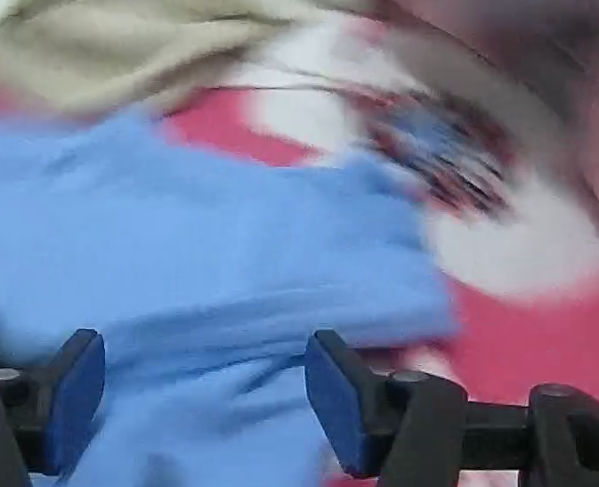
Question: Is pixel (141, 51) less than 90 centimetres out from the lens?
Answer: Yes.

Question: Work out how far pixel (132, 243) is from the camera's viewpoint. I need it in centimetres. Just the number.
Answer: 28.5

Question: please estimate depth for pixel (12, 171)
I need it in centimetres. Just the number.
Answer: 32.0

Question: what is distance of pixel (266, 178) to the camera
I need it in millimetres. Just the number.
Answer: 299

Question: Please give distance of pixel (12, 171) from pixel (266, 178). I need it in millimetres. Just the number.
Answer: 134

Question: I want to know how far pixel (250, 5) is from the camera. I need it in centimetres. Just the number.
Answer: 41.6

